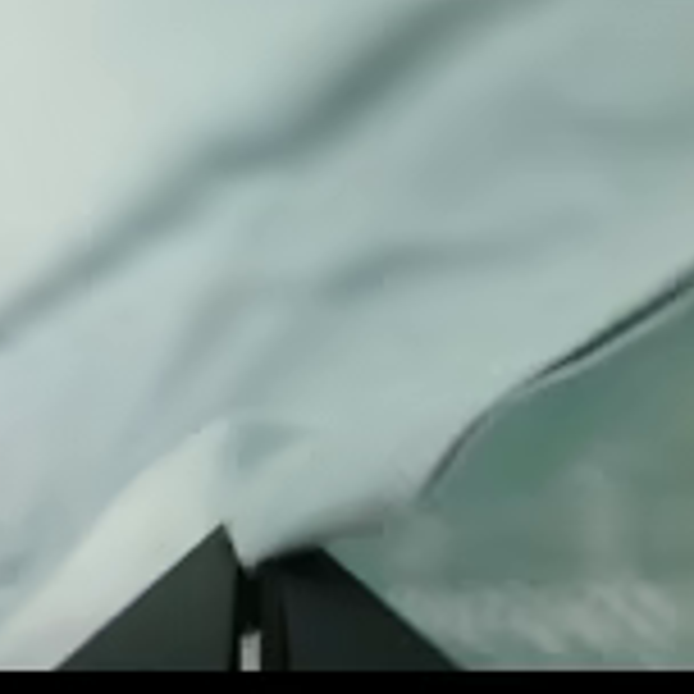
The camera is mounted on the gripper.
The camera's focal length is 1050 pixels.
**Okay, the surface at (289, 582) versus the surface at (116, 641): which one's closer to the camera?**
the surface at (116, 641)

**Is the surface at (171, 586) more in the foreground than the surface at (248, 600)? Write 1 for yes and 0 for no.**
1

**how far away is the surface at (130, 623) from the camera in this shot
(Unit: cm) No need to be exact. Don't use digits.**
fourteen centimetres

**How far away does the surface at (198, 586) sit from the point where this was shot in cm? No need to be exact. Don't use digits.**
sixteen centimetres

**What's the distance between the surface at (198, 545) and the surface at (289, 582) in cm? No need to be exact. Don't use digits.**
two centimetres

